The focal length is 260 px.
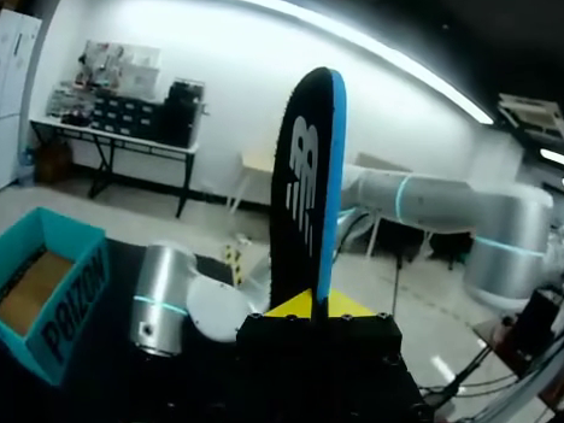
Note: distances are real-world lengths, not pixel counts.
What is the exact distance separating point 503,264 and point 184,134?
8.526 ft

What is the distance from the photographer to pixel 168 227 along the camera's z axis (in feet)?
7.771

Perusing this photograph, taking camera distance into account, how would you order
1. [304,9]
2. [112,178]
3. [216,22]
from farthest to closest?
[112,178] > [216,22] > [304,9]

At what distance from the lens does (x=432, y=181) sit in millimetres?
356

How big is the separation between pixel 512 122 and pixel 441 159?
4.594ft

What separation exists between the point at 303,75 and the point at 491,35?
2473 millimetres

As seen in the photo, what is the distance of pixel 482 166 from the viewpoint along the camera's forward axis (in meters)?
3.540

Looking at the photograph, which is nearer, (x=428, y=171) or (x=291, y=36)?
(x=291, y=36)

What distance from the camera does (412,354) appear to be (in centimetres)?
152.2

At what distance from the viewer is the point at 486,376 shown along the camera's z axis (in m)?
1.238

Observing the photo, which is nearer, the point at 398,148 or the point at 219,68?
the point at 219,68

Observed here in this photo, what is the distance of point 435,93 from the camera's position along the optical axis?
118.94 inches

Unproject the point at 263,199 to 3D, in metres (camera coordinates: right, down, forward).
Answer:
(-0.245, -0.155, 3.321)

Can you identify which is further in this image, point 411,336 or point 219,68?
point 219,68

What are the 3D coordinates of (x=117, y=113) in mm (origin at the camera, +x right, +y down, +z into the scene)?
(-1773, -955, 2121)

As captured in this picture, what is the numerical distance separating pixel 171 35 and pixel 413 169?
3.819 m

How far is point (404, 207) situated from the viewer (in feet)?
1.309

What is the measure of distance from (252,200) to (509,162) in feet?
15.036

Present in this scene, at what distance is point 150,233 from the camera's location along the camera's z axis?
2.176 meters

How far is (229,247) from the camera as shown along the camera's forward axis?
2.388 metres

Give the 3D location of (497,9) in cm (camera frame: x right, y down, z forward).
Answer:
(208.7, -207.4, 121.9)

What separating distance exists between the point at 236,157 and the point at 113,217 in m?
1.578

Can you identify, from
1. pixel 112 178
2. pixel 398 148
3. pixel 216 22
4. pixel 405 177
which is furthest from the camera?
pixel 398 148
